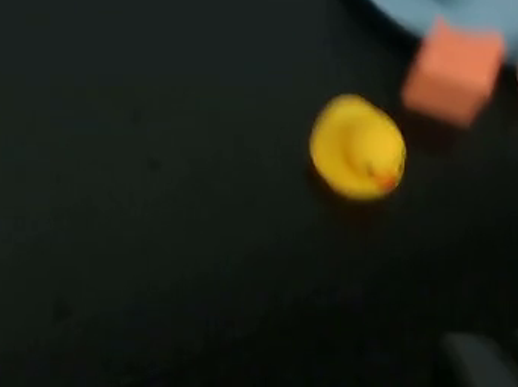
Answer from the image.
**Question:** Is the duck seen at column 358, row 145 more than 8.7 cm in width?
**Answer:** no

